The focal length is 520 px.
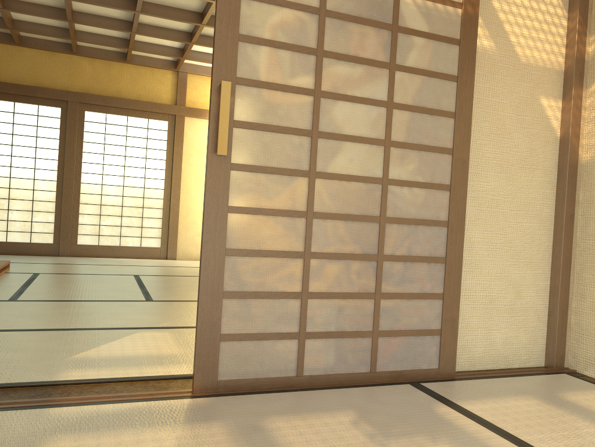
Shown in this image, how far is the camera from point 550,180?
9.64ft

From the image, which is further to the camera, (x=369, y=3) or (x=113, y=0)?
(x=113, y=0)

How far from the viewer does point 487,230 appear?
2.79m

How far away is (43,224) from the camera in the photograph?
24.1 ft

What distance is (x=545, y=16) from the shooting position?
2887 millimetres

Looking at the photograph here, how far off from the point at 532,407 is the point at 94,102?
23.1 feet

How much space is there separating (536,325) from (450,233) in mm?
878

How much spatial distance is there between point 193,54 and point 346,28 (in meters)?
5.46

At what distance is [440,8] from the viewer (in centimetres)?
252

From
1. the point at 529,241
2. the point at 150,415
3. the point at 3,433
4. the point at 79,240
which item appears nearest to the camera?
the point at 3,433

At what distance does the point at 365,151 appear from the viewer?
239 centimetres

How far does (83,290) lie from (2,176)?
3.65 m

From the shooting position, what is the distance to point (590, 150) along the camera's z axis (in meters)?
2.88

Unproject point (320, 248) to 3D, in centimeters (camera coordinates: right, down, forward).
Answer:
(10, 11, 233)

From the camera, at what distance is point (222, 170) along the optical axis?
2.14 meters

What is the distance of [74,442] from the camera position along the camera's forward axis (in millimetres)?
1624

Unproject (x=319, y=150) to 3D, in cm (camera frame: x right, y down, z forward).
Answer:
(10, -33, 231)

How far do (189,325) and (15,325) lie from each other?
40.5 inches

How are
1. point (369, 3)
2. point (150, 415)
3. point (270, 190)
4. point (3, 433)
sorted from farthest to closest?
point (369, 3)
point (270, 190)
point (150, 415)
point (3, 433)

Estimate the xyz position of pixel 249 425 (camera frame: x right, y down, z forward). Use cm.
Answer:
(-17, 72, 184)

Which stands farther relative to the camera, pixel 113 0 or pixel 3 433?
pixel 113 0

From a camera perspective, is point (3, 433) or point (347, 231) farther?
point (347, 231)

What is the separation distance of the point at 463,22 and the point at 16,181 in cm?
667
